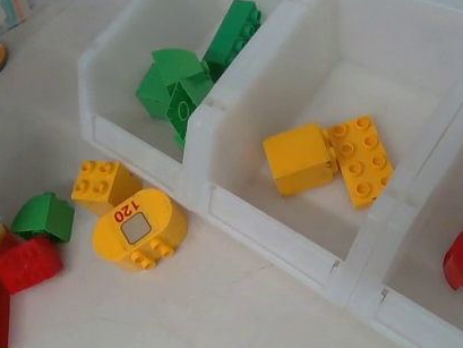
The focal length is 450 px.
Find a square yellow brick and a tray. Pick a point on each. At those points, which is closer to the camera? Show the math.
Square yellow brick: at (106, 183), depth ≈ 31.8 cm
Tray: at (269, 239), depth ≈ 26.9 cm
Comparison: 26.9 < 31.8
Answer: tray
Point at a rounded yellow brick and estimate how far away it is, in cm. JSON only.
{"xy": [139, 231], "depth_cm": 30.3}
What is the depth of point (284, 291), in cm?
29.4
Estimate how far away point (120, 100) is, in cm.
35.0
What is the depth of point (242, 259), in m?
0.311
